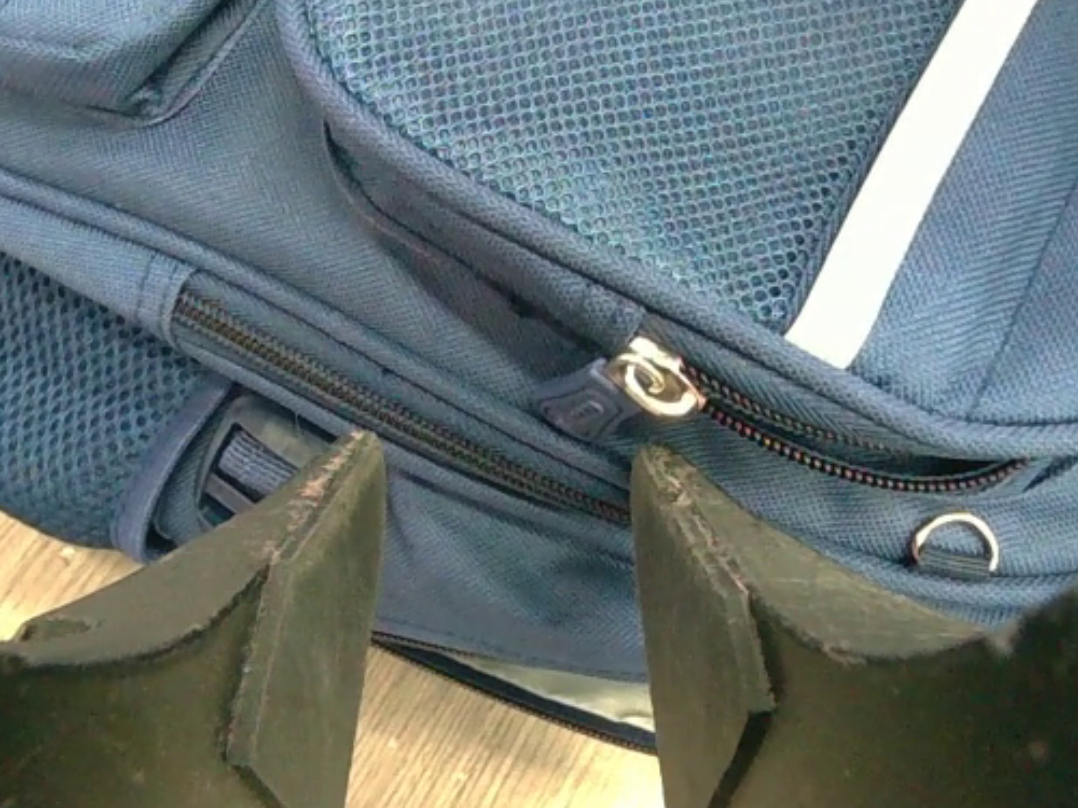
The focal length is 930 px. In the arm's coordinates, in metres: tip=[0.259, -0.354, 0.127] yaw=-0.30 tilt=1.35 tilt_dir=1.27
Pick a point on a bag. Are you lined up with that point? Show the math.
Bag: at (841, 158)
Where the gripper would land if lowered vertically: (503, 491)
Error right in the picture ≈ 0.048 m
Error up in the picture ≈ 0.035 m
Picture right, in the arm's axes = (cos(yaw), sin(yaw)) = (cos(-0.30), sin(-0.30)) = (0.955, -0.296)
Picture up, in the arm's axes = (-sin(yaw), cos(yaw)) = (0.296, 0.955)
Move = error right × picture right + error up × picture up = 0.048 × (0.955, -0.296) + 0.035 × (0.296, 0.955) = (0.056, 0.019) m
Goal = tip + move = (0.259, -0.354) + (0.056, 0.019) = (0.315, -0.335) m
Distance to move = √(0.056² + 0.019²) = 0.059 m
Lined up (within 0.02 m)? 0.059 ≥ 0.02, so no
